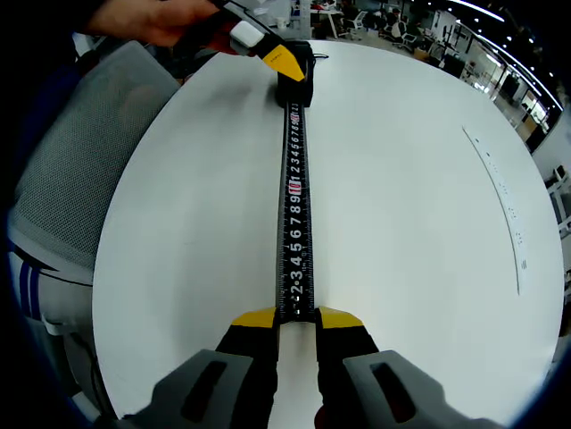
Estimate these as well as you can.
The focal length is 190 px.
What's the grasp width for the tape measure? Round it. 2 cm.
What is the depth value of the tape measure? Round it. 11 cm.
